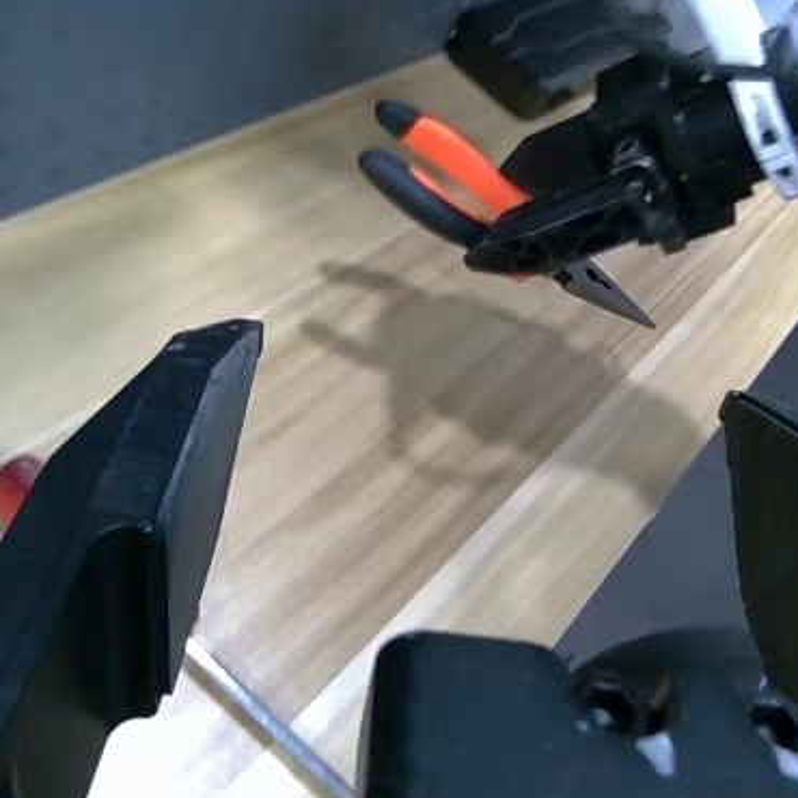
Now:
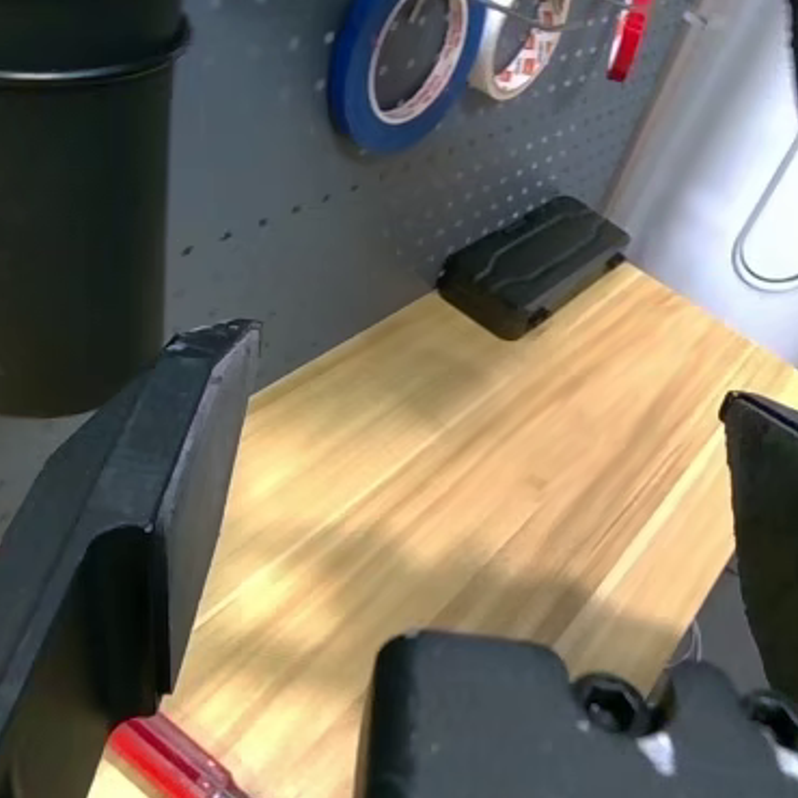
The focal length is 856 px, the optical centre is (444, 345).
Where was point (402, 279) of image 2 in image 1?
[406, 29]
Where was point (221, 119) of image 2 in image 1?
out of view
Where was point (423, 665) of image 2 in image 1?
on the gripper
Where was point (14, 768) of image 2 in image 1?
on the gripper
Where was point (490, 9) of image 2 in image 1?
out of view
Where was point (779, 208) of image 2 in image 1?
out of view
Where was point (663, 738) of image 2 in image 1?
on the gripper
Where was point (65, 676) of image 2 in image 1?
on the gripper
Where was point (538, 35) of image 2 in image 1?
out of view
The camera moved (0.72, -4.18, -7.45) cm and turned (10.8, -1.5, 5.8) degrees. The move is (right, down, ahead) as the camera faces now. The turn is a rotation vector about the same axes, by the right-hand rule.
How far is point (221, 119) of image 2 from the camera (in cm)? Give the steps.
Match in image 1: out of view, so can't triangulate
Depth by eye ~ 36.7 cm
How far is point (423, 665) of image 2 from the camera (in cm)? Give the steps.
Match in image 1: it moves with the camera, so can't triangulate
Depth by eye ~ 6.2 cm
